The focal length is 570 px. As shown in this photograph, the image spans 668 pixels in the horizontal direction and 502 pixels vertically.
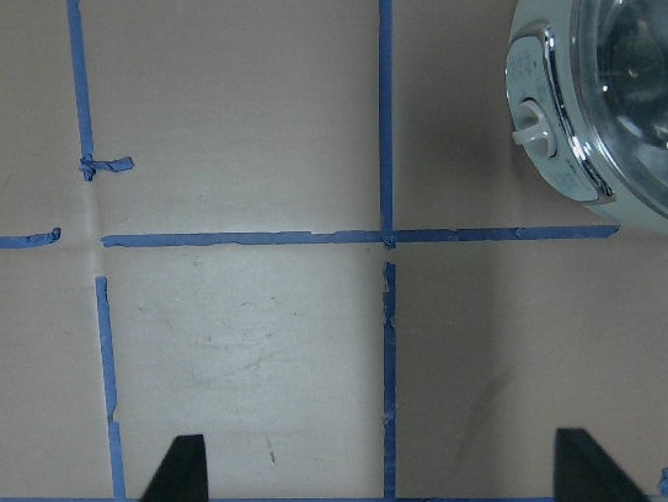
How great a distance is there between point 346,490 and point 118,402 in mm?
213

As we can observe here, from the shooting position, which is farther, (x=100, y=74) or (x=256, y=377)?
(x=256, y=377)

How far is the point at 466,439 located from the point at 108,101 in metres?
0.408

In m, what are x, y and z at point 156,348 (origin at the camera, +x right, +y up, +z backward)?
(-0.151, -0.083, -0.487)

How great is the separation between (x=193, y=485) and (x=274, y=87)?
359 mm

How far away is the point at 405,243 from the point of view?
463 millimetres

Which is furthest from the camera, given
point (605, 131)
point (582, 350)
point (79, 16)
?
point (582, 350)

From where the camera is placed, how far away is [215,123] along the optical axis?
450 mm

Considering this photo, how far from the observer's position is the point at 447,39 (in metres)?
0.433

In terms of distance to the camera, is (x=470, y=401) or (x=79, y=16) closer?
(x=79, y=16)

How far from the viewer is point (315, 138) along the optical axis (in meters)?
0.449

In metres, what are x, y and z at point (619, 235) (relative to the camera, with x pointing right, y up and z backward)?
(0.229, 0.012, -0.456)

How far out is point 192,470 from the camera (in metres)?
0.134

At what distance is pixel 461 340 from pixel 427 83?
0.692 ft

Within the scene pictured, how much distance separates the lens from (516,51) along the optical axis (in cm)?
36.4

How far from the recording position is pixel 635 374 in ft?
1.564

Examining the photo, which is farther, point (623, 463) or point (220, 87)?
point (623, 463)

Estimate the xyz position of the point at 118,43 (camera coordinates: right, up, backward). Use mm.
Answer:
(-168, 162, -441)

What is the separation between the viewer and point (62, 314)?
0.484 metres

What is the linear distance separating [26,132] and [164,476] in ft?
1.377

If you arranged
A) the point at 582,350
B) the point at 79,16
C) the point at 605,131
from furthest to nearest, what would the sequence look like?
the point at 582,350, the point at 79,16, the point at 605,131

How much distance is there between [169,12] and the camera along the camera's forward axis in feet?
1.428

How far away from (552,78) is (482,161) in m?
0.127
